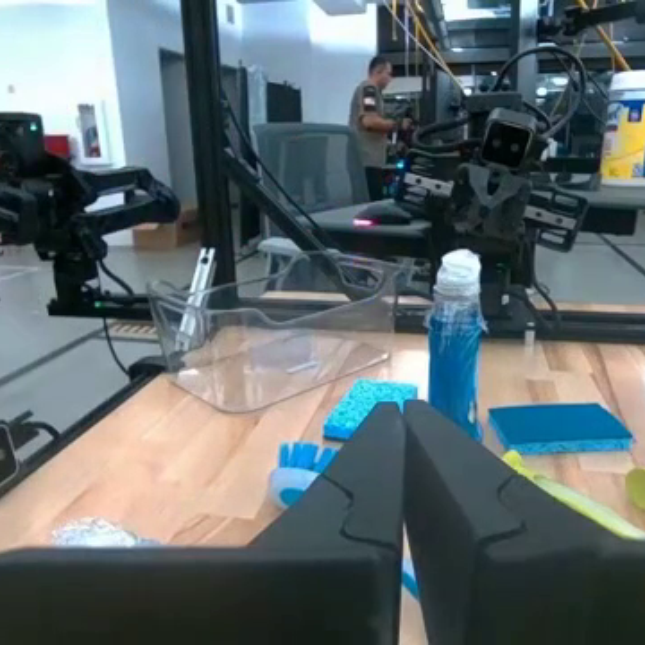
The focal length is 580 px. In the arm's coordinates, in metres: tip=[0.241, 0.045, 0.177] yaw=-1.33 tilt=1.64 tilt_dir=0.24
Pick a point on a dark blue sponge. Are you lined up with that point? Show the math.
Dark blue sponge: pixel (550, 429)
Going straight down, the gripper lands: below the picture
Offset right in the picture ≈ 0.163 m
Offset up in the picture ≈ 0.348 m
Picture right, in the arm's axes = (cos(yaw), sin(yaw)) = (cos(-1.33), sin(-1.33)) = (0.238, -0.971)
Picture up, in the arm's axes = (-sin(yaw), cos(yaw)) = (0.971, 0.238)
Move = offset right × picture right + offset up × picture up = 0.163 × (0.238, -0.971) + 0.348 × (0.971, 0.238) = (0.377, -0.075) m
Goal = tip + move = (0.241, 0.045) + (0.377, -0.075) = (0.618, -0.030) m
Length of the move = √(0.377² + (-0.075)²) = 0.384 m
Lined up (within 0.02 m)? 0.384 ≥ 0.02, so no
